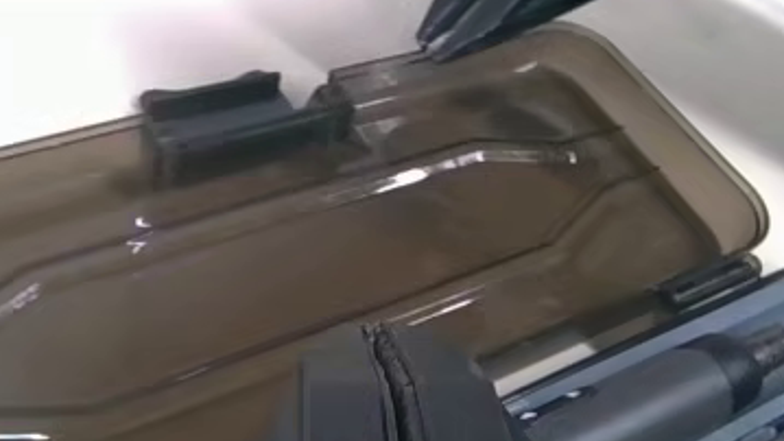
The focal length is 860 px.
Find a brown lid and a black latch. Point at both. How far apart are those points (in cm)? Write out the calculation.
Brown lid: at (18, 341), depth: about 17.2 cm
Black latch: at (236, 123), depth: about 20.5 cm
Gap across the image: about 6.5 cm
Depth gap = 20.5 - 17.2 = 3.3 cm
Straight-line distance = sqrt(gap across the image^2 + depth gap^2) = sqrt(6.5^2 + 3.3^2) = 7.3 cm
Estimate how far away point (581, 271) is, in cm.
20.3
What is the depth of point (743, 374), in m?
0.175
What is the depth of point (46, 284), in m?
0.180
